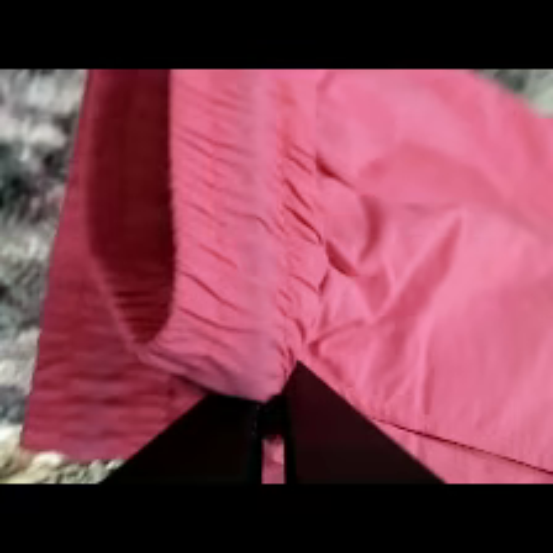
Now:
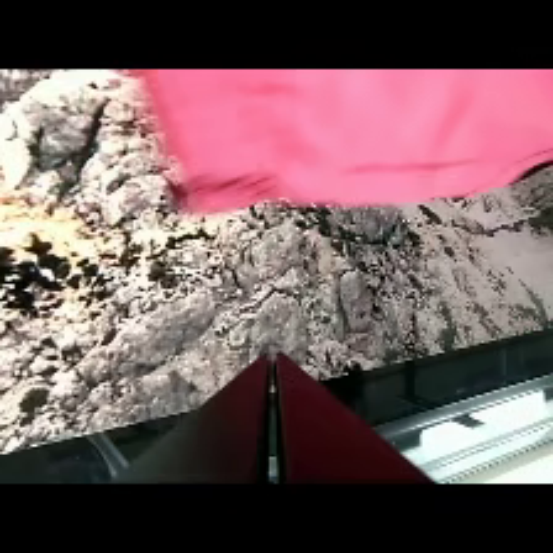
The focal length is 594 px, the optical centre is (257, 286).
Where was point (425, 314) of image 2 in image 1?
out of view
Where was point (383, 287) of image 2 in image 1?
out of view
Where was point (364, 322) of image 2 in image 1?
out of view
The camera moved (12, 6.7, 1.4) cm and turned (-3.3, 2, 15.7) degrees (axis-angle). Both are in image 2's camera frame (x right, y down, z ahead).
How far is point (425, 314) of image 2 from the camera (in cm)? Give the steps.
Match in image 1: out of view, so can't triangulate
Estimated depth: about 39.6 cm
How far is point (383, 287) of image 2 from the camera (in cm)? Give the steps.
Match in image 1: out of view, so can't triangulate
Estimated depth: about 37.5 cm
